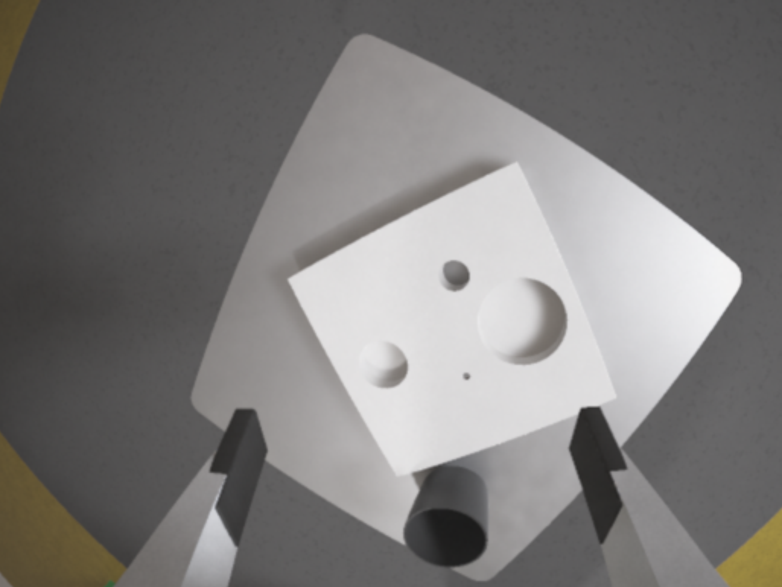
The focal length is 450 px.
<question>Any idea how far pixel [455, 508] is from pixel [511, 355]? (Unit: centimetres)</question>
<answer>10.2</answer>
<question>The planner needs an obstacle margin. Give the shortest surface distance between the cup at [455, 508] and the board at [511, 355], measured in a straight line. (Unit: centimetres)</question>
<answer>1.2</answer>
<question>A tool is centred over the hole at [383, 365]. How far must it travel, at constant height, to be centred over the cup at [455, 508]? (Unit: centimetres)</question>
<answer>11.7</answer>
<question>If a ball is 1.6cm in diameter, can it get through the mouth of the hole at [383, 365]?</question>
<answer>Yes.</answer>
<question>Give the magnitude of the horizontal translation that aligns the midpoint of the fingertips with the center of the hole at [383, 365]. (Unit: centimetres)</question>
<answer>6.5</answer>
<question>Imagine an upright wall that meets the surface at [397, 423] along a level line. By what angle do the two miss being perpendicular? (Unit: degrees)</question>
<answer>0</answer>
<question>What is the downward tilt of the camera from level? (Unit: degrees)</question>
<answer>71</answer>
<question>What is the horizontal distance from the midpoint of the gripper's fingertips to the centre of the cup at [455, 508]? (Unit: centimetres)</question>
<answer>14.8</answer>
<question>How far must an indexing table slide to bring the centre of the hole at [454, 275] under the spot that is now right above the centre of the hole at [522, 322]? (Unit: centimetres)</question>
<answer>4.8</answer>
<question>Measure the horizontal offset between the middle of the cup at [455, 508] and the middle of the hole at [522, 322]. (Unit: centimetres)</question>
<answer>14.4</answer>
